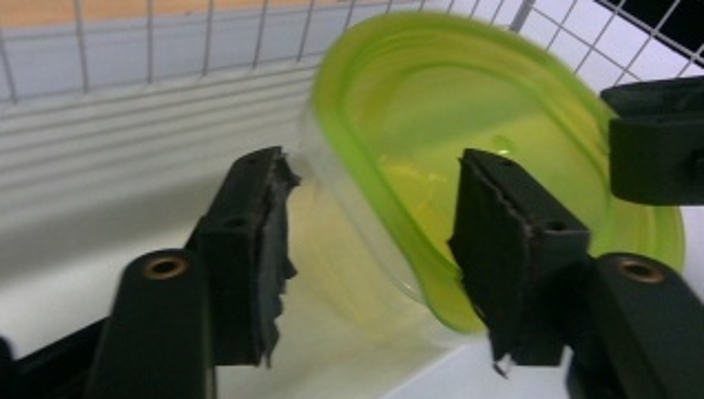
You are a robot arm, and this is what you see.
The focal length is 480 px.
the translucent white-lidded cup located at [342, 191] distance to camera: no translucent white-lidded cup visible
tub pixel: [457, 96]
